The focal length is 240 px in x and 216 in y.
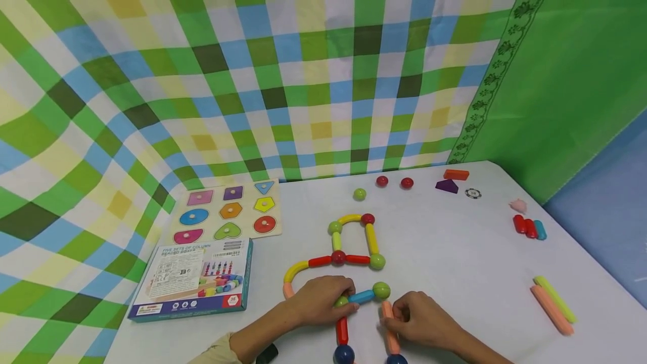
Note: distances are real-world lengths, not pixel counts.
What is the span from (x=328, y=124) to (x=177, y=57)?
34.6cm

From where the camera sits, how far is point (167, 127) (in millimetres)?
586

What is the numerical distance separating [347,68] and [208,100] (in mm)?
315

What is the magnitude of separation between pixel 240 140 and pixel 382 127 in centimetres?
37.5

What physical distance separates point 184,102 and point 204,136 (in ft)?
0.333

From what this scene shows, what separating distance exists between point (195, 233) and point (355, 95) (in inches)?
22.04

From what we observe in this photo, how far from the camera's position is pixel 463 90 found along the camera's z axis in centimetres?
56.8

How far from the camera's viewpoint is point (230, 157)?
0.671 m

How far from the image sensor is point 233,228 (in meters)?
0.627

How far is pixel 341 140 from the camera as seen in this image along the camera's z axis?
0.644 meters

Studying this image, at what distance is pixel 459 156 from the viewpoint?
2.452 ft

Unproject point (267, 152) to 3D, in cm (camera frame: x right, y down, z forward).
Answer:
(-14.5, -9.6, 66.6)

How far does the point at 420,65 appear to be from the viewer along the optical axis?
503 mm

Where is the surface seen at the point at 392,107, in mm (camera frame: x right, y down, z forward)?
(176, -201, 572)

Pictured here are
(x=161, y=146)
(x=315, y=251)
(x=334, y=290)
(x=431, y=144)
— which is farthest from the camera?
(x=431, y=144)

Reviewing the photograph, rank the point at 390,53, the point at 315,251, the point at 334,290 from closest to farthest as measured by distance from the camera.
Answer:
1. the point at 334,290
2. the point at 390,53
3. the point at 315,251

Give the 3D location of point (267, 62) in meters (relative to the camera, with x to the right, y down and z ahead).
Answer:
(-0.106, -0.273, 0.485)

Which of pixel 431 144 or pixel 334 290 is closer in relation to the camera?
pixel 334 290

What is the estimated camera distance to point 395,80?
517 mm

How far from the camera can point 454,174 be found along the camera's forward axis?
70.5 centimetres

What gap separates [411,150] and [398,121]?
125 mm

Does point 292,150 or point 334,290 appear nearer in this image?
point 334,290
